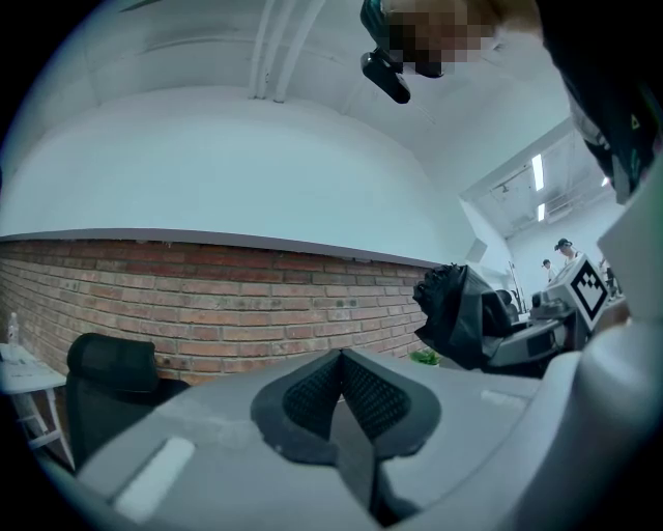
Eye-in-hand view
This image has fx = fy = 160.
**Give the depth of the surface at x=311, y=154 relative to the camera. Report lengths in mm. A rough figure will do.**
764

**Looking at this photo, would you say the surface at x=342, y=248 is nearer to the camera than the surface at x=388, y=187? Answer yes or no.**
yes

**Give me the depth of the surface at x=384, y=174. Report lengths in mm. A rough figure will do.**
1019

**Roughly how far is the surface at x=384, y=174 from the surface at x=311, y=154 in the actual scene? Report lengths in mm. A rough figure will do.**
564

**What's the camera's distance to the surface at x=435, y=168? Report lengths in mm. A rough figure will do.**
1423

